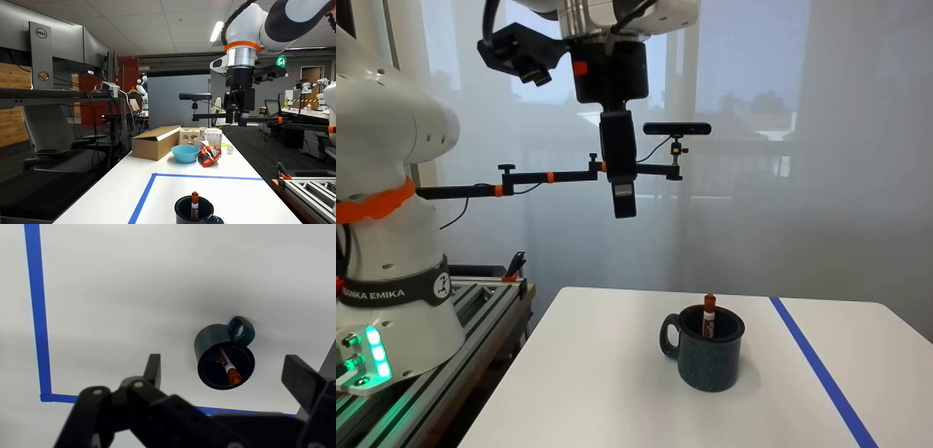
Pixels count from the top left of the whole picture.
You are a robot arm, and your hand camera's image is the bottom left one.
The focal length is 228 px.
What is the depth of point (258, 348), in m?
0.494
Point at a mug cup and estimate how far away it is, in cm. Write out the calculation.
Pixel: (211, 348)
Edges: (222, 323), (231, 389)
Apparent size = sqrt((231 - 222)**2 + (389 - 323)**2) = 67 px
Real size ~ 12.5 cm
Depth = focal length * real size / apparent size = 228 * 12.5 / 67 = 42.5 cm
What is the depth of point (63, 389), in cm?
52.0
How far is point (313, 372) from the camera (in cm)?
12.8
